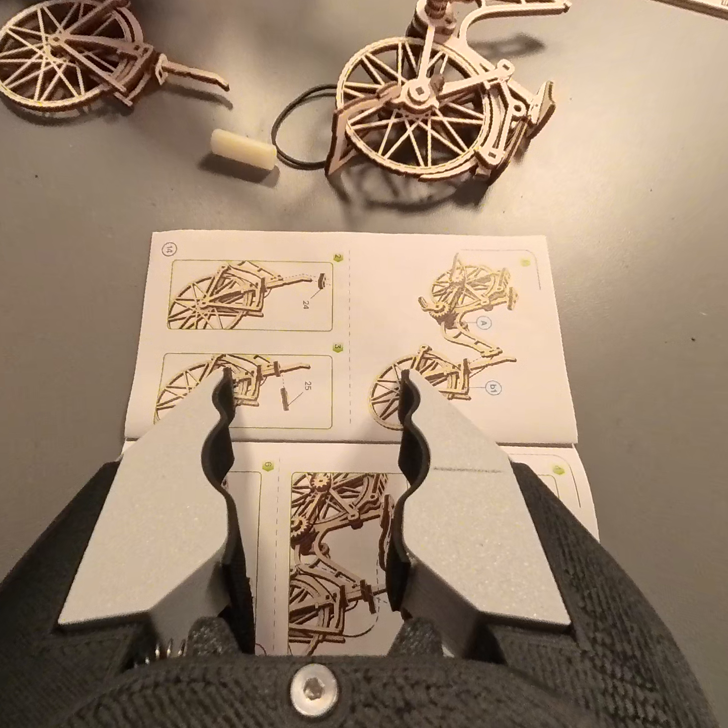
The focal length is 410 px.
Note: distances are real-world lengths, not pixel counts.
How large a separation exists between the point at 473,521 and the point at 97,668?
6.5 cm

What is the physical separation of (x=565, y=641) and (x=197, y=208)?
18.8 cm

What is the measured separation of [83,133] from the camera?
182 millimetres

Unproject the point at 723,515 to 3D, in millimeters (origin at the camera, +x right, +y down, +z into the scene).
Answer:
(124, 55, 154)

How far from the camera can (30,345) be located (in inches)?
5.68

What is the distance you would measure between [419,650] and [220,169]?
19.4 centimetres

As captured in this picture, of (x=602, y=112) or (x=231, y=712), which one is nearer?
(x=231, y=712)

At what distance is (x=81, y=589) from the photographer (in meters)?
0.057

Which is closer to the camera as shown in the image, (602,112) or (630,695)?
(630,695)

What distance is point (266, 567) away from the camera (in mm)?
127

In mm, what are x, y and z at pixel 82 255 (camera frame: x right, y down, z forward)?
(-118, -44, 161)

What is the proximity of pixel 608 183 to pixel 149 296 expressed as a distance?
0.203 metres

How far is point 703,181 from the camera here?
0.208 m

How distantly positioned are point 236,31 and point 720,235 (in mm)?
240

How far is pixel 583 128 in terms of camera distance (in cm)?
21.3

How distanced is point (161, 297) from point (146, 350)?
2.3cm

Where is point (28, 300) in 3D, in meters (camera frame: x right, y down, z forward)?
(-0.136, -0.025, 0.151)

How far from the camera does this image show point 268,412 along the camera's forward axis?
0.482 feet

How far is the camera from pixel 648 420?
0.537 ft

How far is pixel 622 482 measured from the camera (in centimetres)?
15.4
